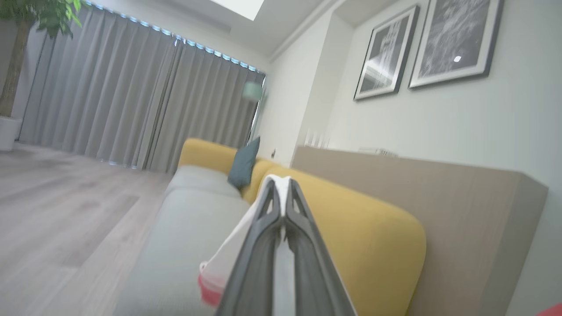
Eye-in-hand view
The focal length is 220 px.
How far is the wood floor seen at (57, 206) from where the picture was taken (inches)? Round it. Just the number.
55
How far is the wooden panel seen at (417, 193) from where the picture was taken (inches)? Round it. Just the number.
34
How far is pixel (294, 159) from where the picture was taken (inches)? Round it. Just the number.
78
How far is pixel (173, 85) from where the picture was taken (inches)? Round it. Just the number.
128
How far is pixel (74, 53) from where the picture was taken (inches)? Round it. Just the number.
109
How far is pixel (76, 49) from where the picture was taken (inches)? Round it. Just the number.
109
